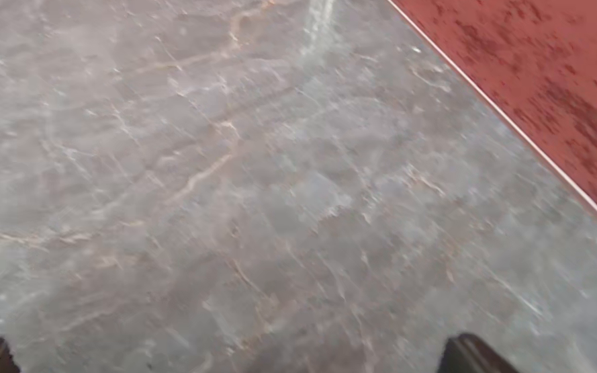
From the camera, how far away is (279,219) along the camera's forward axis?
246 millimetres

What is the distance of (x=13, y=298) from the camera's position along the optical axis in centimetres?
19.8

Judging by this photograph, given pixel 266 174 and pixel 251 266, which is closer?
pixel 251 266

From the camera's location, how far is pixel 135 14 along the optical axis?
33.0 centimetres

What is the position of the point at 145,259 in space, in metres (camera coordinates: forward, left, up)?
(0.220, 0.076, -0.033)

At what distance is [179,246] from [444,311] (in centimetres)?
12.7

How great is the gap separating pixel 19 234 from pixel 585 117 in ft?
1.189

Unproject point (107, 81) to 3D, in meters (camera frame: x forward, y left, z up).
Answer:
(0.284, 0.130, 0.065)

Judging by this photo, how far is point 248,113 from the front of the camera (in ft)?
0.942

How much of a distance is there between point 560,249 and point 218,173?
180 mm

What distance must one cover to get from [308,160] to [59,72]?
17.8 centimetres

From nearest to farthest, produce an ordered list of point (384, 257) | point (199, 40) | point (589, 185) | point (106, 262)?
point (106, 262), point (384, 257), point (199, 40), point (589, 185)

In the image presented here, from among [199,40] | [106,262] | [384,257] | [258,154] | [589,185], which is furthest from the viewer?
[589,185]

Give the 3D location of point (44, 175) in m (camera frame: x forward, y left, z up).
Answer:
(0.236, 0.142, 0.005)

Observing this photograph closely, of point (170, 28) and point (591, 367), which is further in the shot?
point (170, 28)

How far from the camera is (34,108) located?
0.857ft

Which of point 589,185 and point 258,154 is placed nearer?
point 258,154

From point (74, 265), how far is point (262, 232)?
0.094m

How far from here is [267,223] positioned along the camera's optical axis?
24.4 cm

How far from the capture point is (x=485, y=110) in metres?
0.323

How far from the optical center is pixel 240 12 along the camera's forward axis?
1.151 ft

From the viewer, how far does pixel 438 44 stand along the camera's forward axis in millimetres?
442

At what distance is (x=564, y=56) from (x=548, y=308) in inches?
7.15
